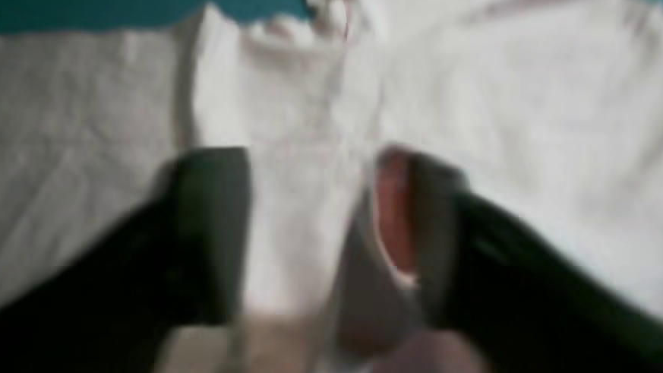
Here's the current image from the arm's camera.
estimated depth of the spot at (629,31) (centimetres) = 28.8
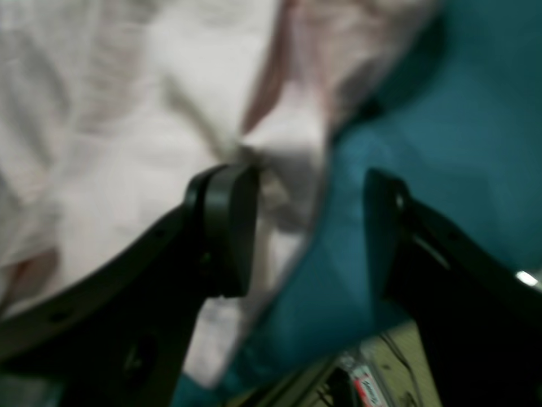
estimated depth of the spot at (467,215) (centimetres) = 9.9
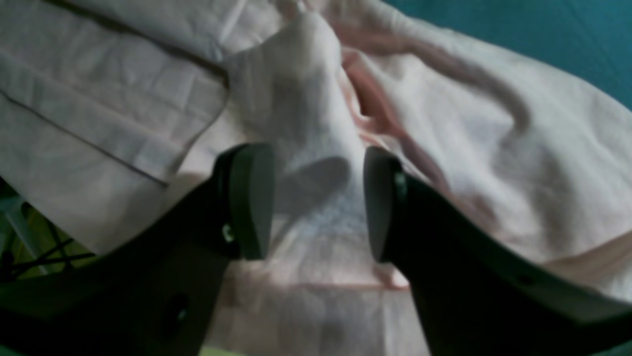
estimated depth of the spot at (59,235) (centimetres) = 20.3
